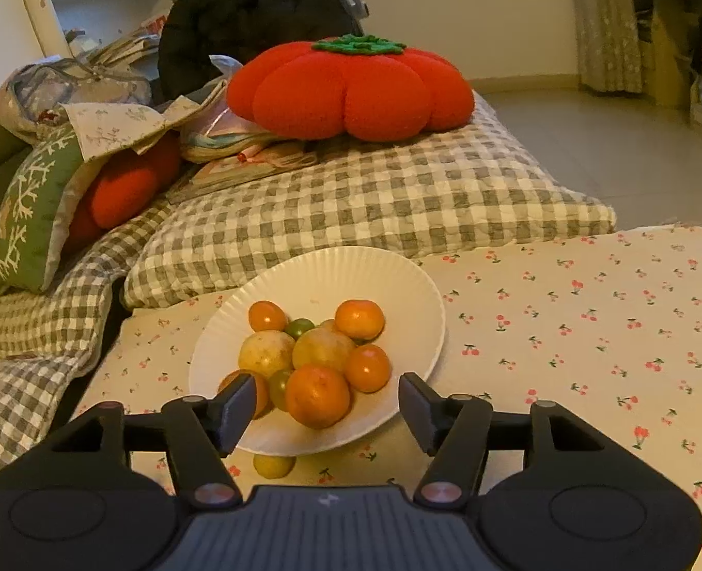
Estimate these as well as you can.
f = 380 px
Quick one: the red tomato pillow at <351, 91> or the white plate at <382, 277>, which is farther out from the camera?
The red tomato pillow.
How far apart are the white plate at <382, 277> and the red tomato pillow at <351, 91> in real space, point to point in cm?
24.9 cm.
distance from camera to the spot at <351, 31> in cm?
87.9 cm.
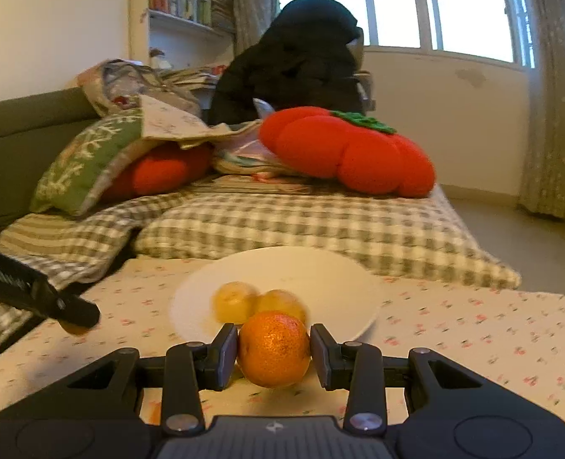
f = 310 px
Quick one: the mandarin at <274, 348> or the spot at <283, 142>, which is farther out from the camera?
The spot at <283, 142>.
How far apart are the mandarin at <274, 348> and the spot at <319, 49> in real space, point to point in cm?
135.5 cm.
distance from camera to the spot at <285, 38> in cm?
122.8 cm.
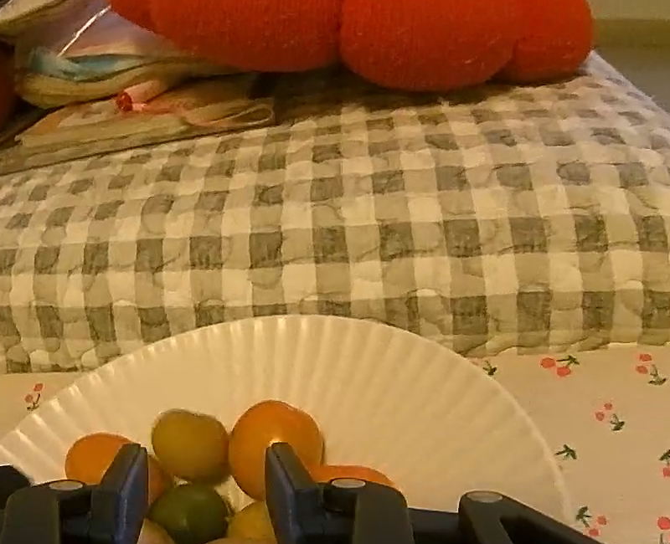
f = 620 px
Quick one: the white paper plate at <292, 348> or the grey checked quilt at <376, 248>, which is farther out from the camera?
The grey checked quilt.
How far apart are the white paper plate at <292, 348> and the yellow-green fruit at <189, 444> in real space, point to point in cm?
5.8 cm.
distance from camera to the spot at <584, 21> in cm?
38.7 cm.
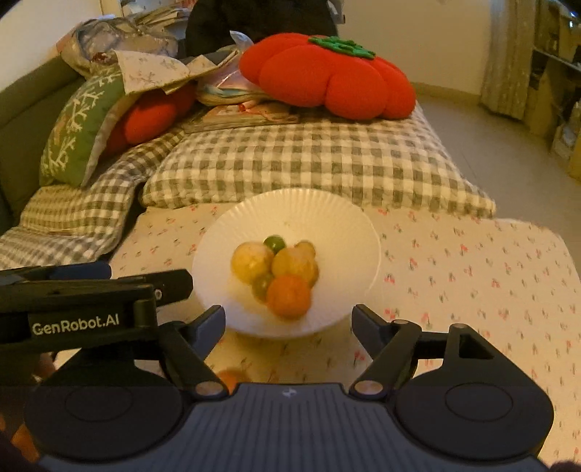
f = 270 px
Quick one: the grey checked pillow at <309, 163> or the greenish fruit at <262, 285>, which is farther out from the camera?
The grey checked pillow.
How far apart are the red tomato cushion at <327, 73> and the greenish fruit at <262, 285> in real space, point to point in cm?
36.1 cm.
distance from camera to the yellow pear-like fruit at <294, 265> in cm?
27.0 cm.
